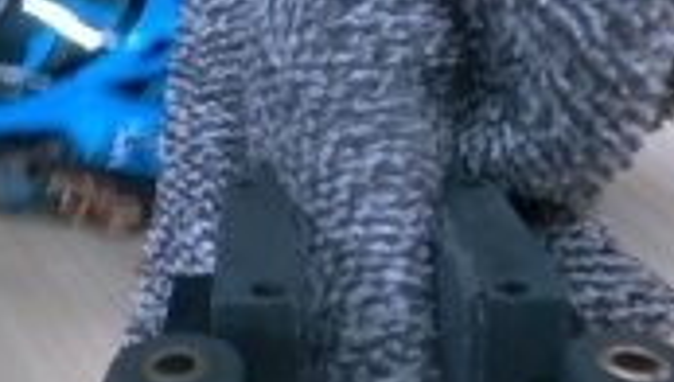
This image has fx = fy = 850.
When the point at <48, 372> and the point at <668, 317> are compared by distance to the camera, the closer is the point at <668, 317>.
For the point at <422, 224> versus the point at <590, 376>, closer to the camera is the point at <590, 376>.
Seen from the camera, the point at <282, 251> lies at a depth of 8.1 cm.
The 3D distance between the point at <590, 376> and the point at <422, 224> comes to 2.6 cm.
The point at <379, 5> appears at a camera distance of 9.0 cm.
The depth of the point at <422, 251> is 8.8 cm.
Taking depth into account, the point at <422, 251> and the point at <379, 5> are 2.6 cm apart.
